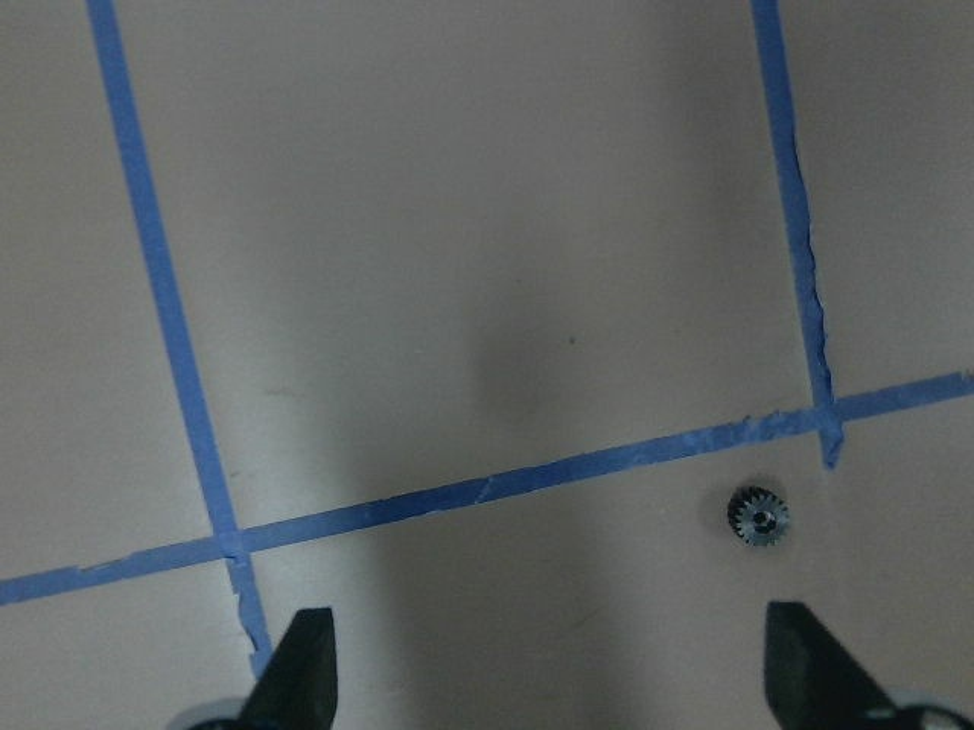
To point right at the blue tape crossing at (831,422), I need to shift 12.1 cm right and 2.2 cm up.
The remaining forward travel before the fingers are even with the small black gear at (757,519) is 12.1 cm.
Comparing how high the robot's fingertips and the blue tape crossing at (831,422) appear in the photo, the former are lower.
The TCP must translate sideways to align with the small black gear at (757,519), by 9.3 cm right.
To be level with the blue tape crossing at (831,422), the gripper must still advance 12.3 cm.
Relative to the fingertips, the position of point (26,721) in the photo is lower.
